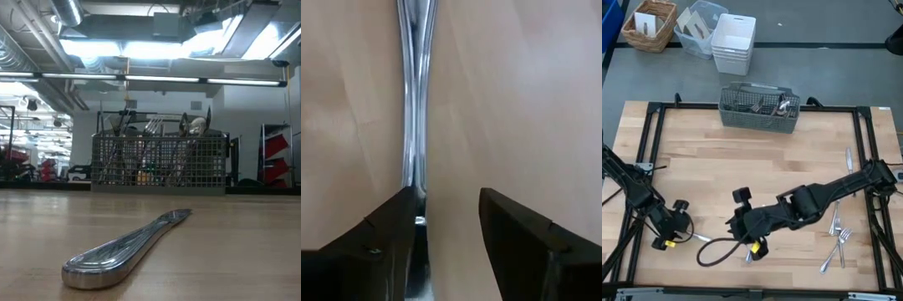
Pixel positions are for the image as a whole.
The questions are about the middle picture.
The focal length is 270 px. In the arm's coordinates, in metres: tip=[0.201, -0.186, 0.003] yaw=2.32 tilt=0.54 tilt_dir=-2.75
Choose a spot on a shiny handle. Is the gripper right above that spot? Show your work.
Shiny handle: pixel (415, 99)
Spot straight below the gripper: (434, 200)
Gap right in the picture ≈ -0.009 m
Gap up in the picture ≈ 0.042 m
Picture right, in the arm's axes = (cos(yaw), sin(yaw)) = (cos(2.32), sin(2.32)) = (-0.681, 0.732)
Picture up, in the arm's axes = (-sin(yaw), cos(yaw)) = (-0.732, -0.681)
Move = gap right × picture right + gap up × picture up = -0.009 × (-0.681, 0.732) + 0.042 × (-0.732, -0.681) = (-0.025, -0.035) m
New position = tip + move = (0.201, -0.186) + (-0.025, -0.035) = (0.176, -0.221) m
Distance to move = √((-0.025)² + (-0.035)²) = 0.043 m
Lined up (within 0.02 m)? 0.043 ≥ 0.02, so no
